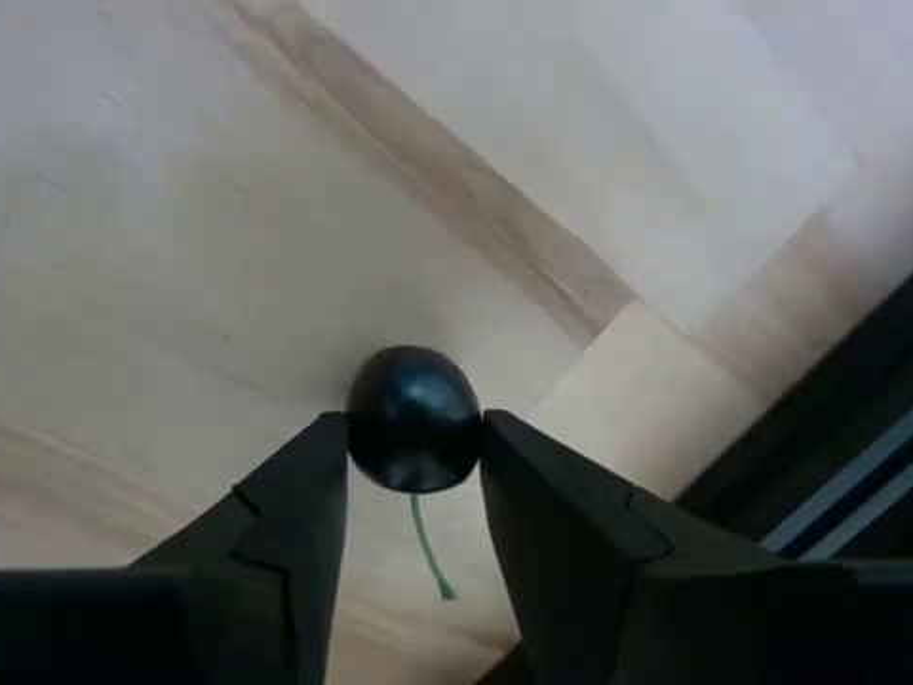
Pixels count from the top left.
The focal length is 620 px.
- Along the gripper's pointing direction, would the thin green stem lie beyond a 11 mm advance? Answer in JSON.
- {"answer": true}
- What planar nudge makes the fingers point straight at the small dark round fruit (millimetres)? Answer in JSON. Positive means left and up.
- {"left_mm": 3, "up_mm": 9}
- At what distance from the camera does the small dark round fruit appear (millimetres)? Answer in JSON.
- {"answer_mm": 103}
